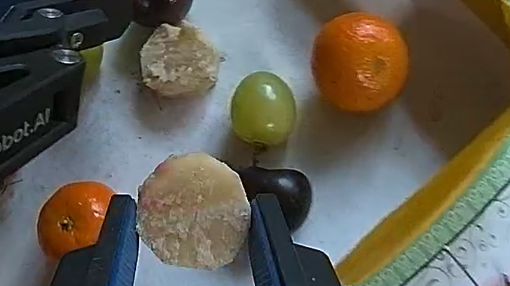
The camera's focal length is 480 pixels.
If the small orange at (360, 60) is struck on the side facing away from the green grape at (264, 110), which way does it get knocked from the camera's view, right or left?
left
To crop the small orange at (360, 60) out of this picture while leaving the green grape at (264, 110) in, which edge, right or left, should the crop come from?
right
